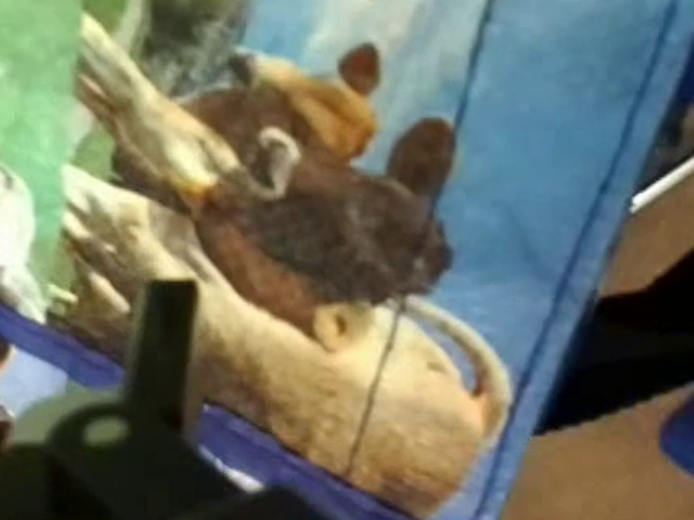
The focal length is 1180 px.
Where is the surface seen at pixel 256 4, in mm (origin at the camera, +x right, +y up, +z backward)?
(-14, 39, -178)

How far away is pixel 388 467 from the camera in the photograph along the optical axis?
205 millimetres

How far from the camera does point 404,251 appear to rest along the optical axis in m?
0.187

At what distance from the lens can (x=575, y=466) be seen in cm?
132.0

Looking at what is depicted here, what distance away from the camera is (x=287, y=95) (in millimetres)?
183

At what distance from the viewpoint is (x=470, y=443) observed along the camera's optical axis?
19.7 cm

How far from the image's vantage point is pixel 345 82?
17.8 centimetres

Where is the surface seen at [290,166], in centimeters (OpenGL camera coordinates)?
(-0.9, 1.5, -18.8)

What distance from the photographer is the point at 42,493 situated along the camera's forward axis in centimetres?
11.5

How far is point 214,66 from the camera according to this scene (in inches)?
7.30

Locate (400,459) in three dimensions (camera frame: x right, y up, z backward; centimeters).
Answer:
(0.9, -3.4, -20.4)

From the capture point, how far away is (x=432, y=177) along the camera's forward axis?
0.180 m
